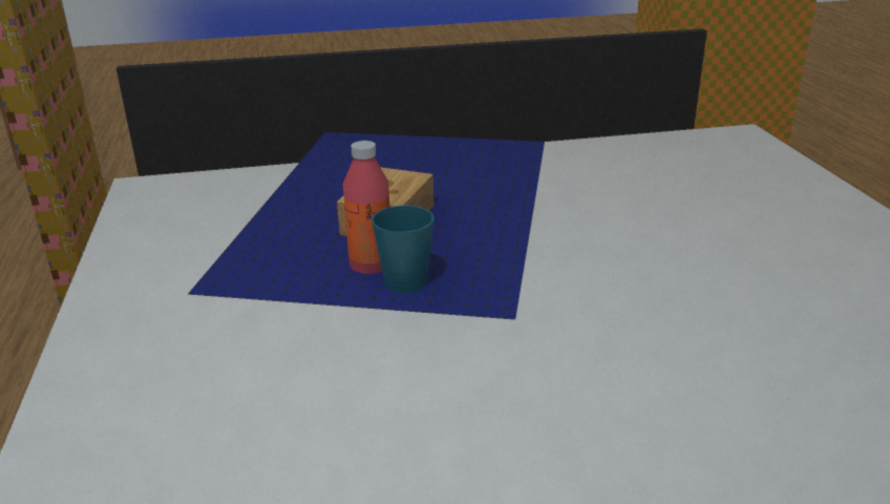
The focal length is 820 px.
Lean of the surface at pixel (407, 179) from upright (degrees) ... 90
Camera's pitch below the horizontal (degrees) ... 28
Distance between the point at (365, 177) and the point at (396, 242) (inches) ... 4
